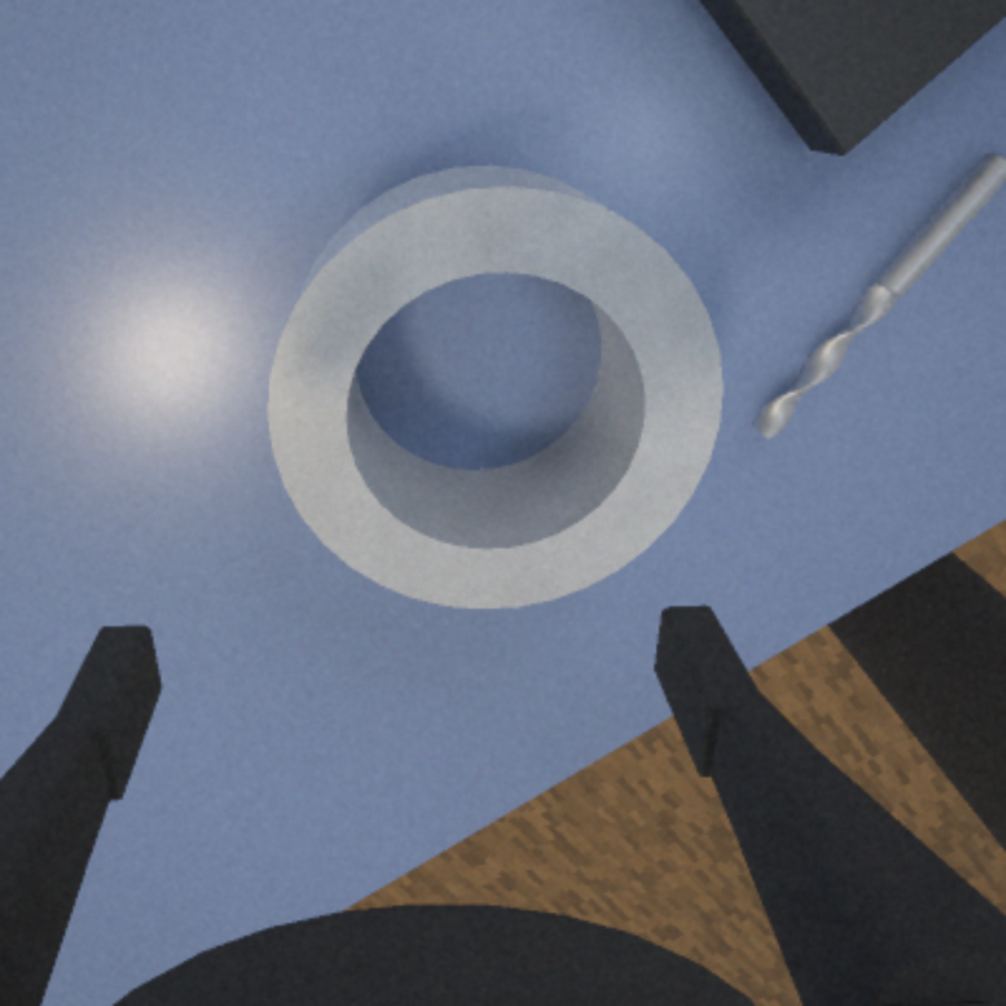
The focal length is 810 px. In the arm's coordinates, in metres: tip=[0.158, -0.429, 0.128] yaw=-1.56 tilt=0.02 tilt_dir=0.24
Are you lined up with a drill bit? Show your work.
Drill bit: pixel (894, 282)
Where the gripper would land: (403, 385)
Offset right in the image ≈ 0.142 m
Offset up in the image ≈ 0.031 m
Image right, in the arm's axes = (cos(yaw), sin(yaw)) = (cos(-1.56), sin(-1.56)) = (0.011, -1.000)
Image up, in the arm's axes = (-sin(yaw), cos(yaw)) = (1.000, 0.011)
Move = offset right × image right + offset up × image up = 0.142 × (0.011, -1.000) + 0.031 × (1.000, 0.011) = (0.033, -0.142) m
Goal = tip + move = (0.158, -0.429) + (0.033, -0.142) = (0.191, -0.571) m
Length of the move = √(0.033² + (-0.142)²) = 0.146 m
Lined up (within 0.02 m)? 0.146 ≥ 0.02, so no
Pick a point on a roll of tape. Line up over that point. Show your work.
Roll of tape: pixel (536, 499)
Where the gripper would land: (403, 385)
Offset right in the image ≈ 0.038 m
Offset up in the image ≈ -0.026 m
Image right, in the arm's axes = (cos(yaw), sin(yaw)) = (cos(-1.56), sin(-1.56)) = (0.011, -1.000)
Image up, in the arm's axes = (-sin(yaw), cos(yaw)) = (1.000, 0.011)
Move = offset right × image right + offset up × image up = 0.038 × (0.011, -1.000) + (-0.026) × (1.000, 0.011) = (-0.026, -0.038) m
Goal = tip + move = (0.158, -0.429) + (-0.026, -0.038) = (0.132, -0.467) m
Length of the move = √((-0.026)² + (-0.038)²) = 0.046 m
Lined up before moving (within 0.02 m)? 0.046 ≥ 0.02, so no
